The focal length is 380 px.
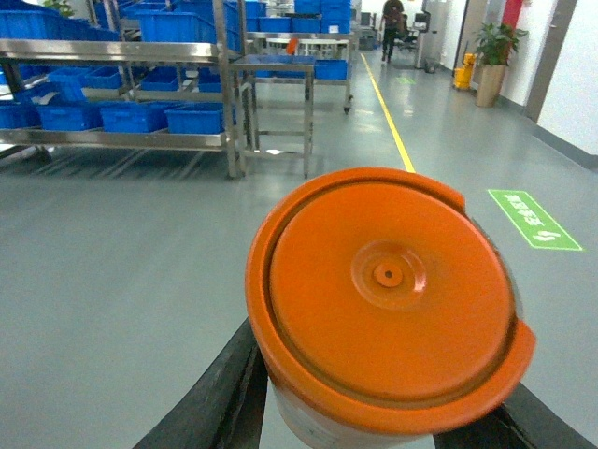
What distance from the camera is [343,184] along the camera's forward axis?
0.070 m

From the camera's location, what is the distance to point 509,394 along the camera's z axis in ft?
0.209

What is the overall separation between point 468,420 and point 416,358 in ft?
0.041

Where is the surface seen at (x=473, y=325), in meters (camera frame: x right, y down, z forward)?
(0.029, 0.016, 0.065)

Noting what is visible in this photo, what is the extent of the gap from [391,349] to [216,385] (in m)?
0.031

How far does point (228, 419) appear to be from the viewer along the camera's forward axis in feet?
0.208

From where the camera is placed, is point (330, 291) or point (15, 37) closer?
point (330, 291)

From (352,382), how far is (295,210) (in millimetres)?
31

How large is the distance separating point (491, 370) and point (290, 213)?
0.143 feet

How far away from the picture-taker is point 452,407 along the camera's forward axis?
0.061 metres

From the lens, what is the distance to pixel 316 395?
0.061 meters

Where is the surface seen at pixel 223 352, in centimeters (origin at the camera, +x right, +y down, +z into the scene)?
(-1.7, 2.5, 7.9)

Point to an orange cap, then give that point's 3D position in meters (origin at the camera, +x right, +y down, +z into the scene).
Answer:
[387,291], at (0.014, 0.010, 0.066)

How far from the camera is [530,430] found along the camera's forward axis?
6.0 centimetres

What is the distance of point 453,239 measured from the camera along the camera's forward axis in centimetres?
6.7

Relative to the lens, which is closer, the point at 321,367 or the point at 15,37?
the point at 321,367

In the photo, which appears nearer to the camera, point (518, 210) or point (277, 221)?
point (277, 221)

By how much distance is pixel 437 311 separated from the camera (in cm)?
6.5
